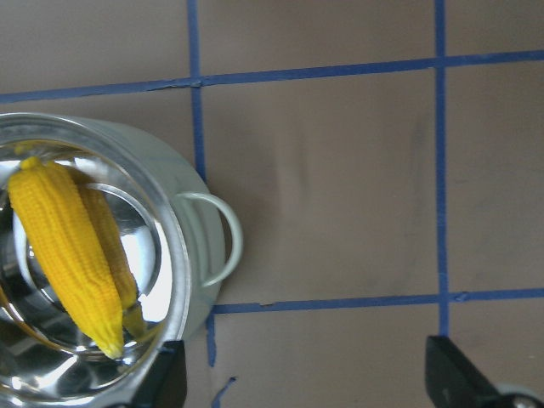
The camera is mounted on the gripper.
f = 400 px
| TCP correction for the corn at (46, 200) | Left 19.8 centimetres / up 4.5 centimetres. |
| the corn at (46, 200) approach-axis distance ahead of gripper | 16.3 centimetres. |
